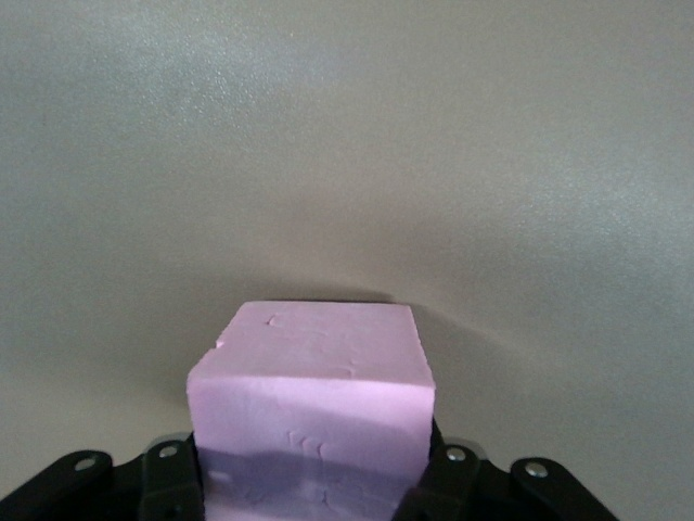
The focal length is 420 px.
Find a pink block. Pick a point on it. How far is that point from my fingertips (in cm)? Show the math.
Where the fingertips would meet: at (324, 424), depth: about 16.4 cm
Pink block: at (311, 395), depth: about 10.5 cm
Forward = object depth - fingertip depth = 10.5 - 16.4 = -5.9 cm
Right of the fingertips: about 0.1 cm
Down from the fingertips: about -3.0 cm
Straight-line distance = sqrt(forward^2 + right^2 + down^2) = sqrt((-5.9)^2 + 0.1^2 + (-3.0)^2) = 6.6 cm
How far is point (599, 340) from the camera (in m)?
0.17
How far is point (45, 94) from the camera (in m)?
0.16
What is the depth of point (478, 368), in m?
0.17
